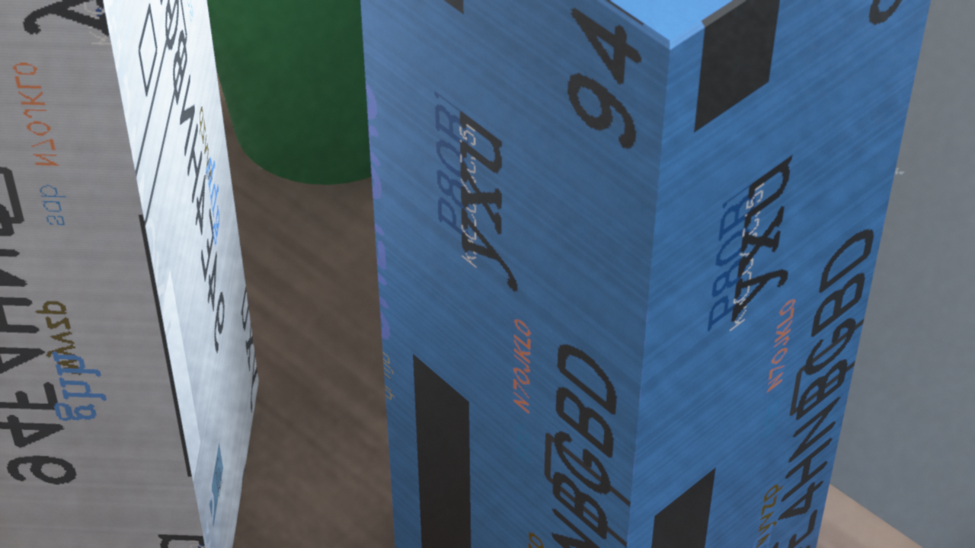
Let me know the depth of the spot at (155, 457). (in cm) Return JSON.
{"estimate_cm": 42.3}

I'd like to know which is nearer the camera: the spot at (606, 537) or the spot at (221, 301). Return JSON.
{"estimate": "spot at (606, 537)"}

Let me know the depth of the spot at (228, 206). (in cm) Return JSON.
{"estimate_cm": 46.3}

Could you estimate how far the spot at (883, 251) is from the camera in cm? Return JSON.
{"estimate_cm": 55.4}

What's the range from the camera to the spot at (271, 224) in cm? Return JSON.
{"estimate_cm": 55.9}

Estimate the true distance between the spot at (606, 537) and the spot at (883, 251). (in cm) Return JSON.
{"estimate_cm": 19.8}

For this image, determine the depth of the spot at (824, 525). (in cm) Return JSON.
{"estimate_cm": 49.1}

